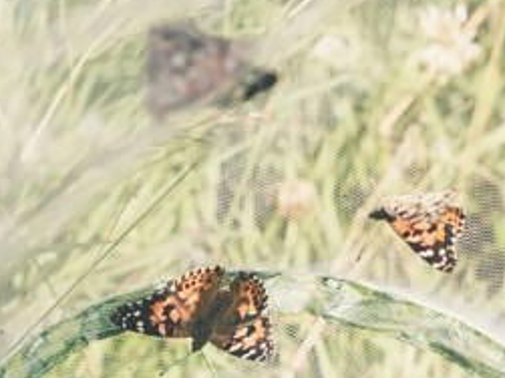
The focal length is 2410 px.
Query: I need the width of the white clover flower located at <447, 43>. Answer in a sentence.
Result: Measured across, the white clover flower located at <447, 43> comes to 0.9 inches.
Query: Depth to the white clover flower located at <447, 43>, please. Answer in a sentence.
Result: The estimated depth of the white clover flower located at <447, 43> from the camera is 36.3 inches.
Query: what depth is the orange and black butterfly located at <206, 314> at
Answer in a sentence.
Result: The z-distance from the camera to the orange and black butterfly located at <206, 314> is 35.2 inches.
